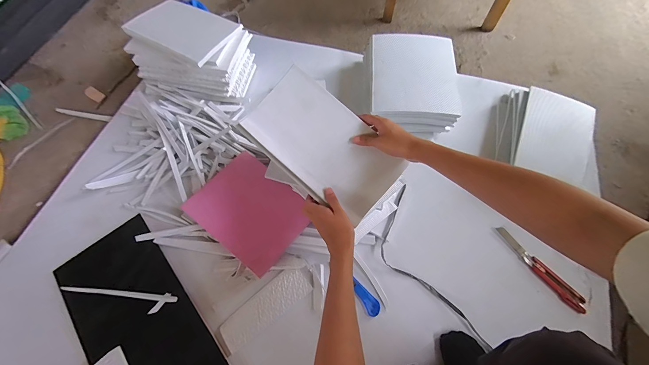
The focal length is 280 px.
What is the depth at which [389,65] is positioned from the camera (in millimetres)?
768

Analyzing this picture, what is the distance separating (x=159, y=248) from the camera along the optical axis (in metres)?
0.676

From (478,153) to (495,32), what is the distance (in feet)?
1.989

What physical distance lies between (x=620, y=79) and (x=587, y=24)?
0.267m

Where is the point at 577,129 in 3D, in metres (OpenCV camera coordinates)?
(0.653, -0.136, 0.719)

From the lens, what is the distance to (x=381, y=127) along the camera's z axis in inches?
17.98

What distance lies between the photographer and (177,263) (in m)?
0.664

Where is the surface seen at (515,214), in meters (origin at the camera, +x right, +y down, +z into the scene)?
(0.219, 0.036, 0.321)

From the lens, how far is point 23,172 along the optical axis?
2.915 ft

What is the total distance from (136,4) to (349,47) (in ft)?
3.243

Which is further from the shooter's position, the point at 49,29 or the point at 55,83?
the point at 49,29

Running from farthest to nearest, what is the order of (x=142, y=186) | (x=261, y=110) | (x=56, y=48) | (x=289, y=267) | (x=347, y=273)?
1. (x=56, y=48)
2. (x=142, y=186)
3. (x=289, y=267)
4. (x=261, y=110)
5. (x=347, y=273)

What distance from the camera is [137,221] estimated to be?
705 mm

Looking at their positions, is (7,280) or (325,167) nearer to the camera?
(325,167)

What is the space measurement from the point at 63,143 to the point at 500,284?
1363 millimetres

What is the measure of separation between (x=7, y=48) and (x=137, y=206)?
0.927m

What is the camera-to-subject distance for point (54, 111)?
3.180 feet

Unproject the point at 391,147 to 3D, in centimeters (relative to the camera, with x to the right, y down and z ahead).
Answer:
(10.6, -5.5, 44.3)

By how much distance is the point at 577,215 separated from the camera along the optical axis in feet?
0.879

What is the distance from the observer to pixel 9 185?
86.7cm

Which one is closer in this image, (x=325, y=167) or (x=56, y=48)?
(x=325, y=167)

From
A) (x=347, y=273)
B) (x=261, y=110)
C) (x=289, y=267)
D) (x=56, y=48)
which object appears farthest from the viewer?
(x=56, y=48)

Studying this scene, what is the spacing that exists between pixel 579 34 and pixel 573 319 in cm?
101.1
